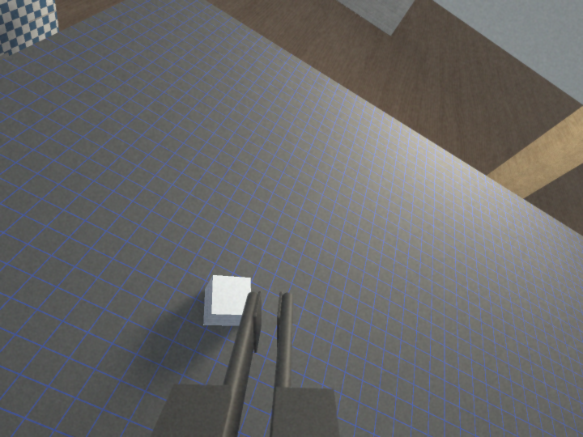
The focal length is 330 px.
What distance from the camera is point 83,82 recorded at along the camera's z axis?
1.118 feet

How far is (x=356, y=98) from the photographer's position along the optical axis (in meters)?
0.550

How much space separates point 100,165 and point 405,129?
1.515 feet

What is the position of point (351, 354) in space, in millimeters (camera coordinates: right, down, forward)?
(54, 124, 303)

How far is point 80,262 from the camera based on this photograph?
9.89 inches

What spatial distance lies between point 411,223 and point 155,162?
31.9 centimetres

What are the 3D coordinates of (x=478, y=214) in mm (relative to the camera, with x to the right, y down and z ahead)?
(291, -7, 516)

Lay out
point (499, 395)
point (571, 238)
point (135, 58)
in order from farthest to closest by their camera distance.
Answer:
point (571, 238), point (135, 58), point (499, 395)

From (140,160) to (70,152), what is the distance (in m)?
0.057

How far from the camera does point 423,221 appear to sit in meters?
0.450

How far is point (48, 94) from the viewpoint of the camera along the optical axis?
0.316 metres

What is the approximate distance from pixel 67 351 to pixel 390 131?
1.644 feet

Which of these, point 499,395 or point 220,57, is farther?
point 220,57

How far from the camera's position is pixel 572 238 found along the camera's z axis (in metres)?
0.603

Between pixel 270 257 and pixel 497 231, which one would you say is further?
pixel 497 231

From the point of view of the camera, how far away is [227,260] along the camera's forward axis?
0.302 metres

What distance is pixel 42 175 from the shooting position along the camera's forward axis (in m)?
0.274
